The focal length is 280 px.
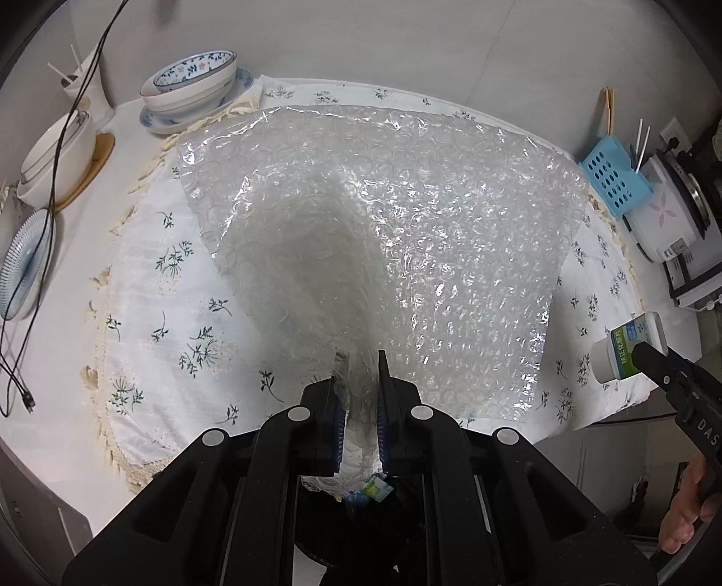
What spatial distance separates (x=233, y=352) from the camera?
215mm

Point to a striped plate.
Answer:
(27, 266)

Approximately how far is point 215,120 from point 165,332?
0.280 meters

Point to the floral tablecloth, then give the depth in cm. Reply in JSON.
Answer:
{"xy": [158, 288], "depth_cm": 22.1}

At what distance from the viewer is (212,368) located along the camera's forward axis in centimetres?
20.6

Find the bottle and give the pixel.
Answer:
(627, 347)

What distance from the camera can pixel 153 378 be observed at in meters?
0.190

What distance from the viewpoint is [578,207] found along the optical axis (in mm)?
125

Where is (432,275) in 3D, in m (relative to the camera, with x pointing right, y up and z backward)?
(0.034, 0.010, -0.125)

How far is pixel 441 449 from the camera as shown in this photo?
6.1 cm

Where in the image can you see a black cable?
(54, 175)

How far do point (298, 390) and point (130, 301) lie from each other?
19.1cm

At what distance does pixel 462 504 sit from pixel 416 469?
0.074ft

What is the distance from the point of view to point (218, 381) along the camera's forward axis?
204mm

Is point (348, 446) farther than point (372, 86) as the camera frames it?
No

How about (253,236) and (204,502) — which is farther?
(253,236)

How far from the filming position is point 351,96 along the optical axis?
364 mm

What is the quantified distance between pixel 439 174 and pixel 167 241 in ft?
0.870

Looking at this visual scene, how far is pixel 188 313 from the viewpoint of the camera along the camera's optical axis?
219 mm

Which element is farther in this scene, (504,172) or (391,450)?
(504,172)

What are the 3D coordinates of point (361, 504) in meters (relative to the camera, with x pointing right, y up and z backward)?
(0.007, -0.493, -0.523)
